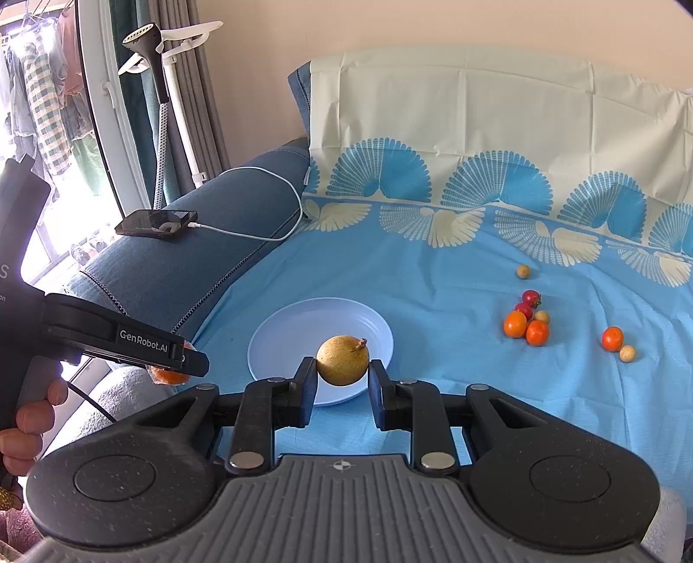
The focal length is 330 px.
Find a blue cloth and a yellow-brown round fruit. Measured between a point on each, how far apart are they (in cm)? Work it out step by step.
Blue cloth: pixel (444, 299), depth ≈ 51.4 cm
Yellow-brown round fruit: pixel (342, 358), depth ≈ 12.8 cm
Gap in the image plane ≈ 16.5 cm
Depth gap = 51.4 − 12.8 = 38.6 cm
Distance = √(gap in the image plane² + depth gap²) = √(16.5² + 38.6²) = 42.0 cm
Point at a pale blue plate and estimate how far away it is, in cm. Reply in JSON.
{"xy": [289, 335], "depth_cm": 47.3}
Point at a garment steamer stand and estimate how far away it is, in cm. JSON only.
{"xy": [145, 50], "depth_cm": 57.2}
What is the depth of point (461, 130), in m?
0.65
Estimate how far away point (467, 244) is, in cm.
62.8
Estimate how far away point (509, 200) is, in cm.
64.7
